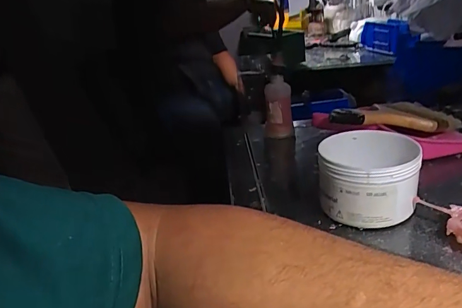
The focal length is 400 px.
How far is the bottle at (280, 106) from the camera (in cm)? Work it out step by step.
Edge pixels: (278, 75), (279, 138)
Real size ~ 9.0 cm
Size in pixels = sqrt((279 - 278)**2 + (138 - 75)**2) = 63 px
Depth = focal length * real size / size in pixels = 400 * 9.0 / 63 = 57.1 cm
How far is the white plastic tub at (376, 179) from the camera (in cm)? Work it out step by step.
Edge pixels: (317, 162), (422, 162)
Real size ~ 9.9 cm
Size in pixels = 422 - 317 = 105 px
Depth = focal length * real size / size in pixels = 400 * 9.9 / 105 = 37.7 cm
